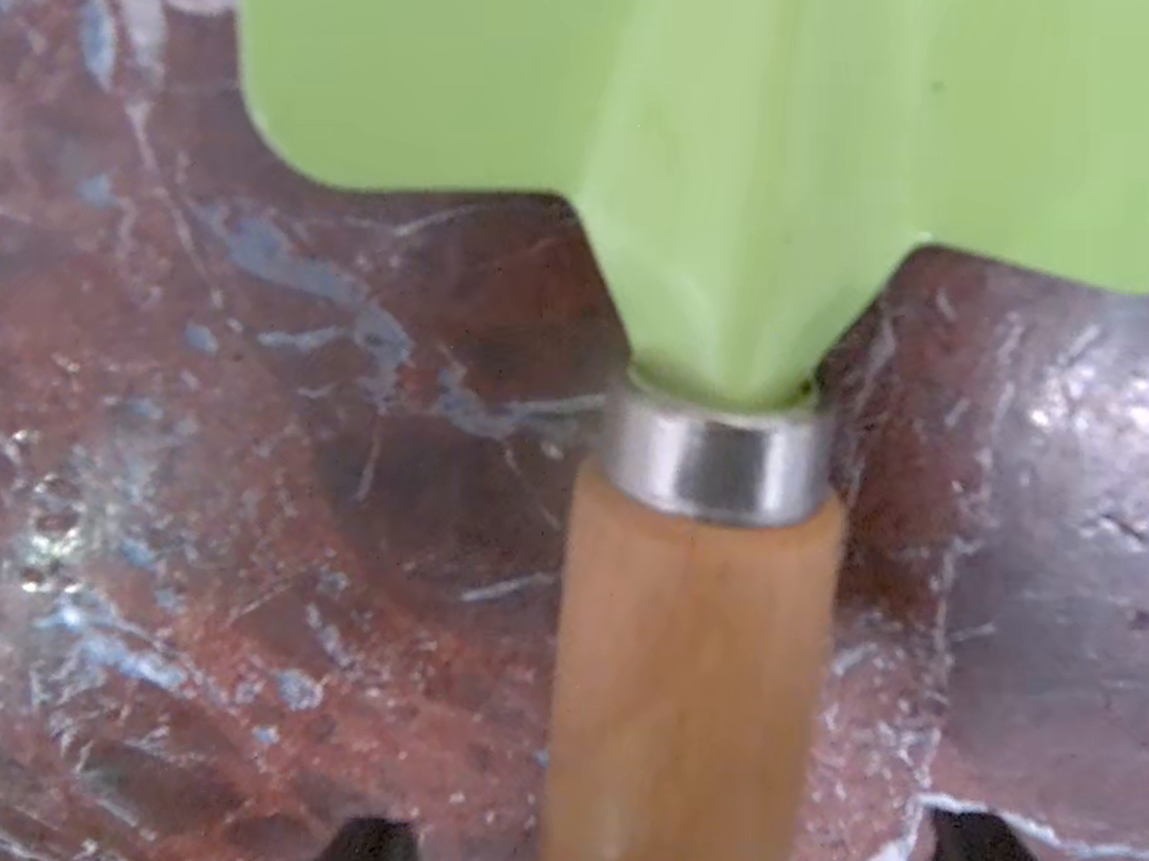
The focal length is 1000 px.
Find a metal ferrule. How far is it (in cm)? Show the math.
Position in the image: (718, 466)
Endpoints: (598, 435), (827, 467)
Apparent size = sqrt((827 - 598)^2 + (467 - 435)^2) = 231 px
True size ≈ 1.7 cm
Distance = focal length * true size / apparent size = 1000 * 1.7 / 231 = 7.4 cm
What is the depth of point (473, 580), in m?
0.102
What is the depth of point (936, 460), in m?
0.091
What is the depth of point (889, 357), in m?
0.087
